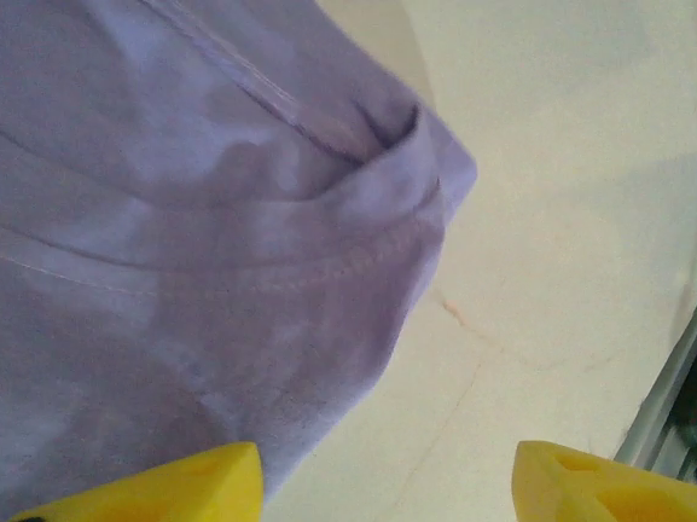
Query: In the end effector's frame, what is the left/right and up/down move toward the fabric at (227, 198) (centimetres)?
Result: You'd move 4.5 centimetres left and 3.7 centimetres up.
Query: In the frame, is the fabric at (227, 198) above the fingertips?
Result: Yes.
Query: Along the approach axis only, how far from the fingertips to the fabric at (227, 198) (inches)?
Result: 2.5 inches in the pointing direction.
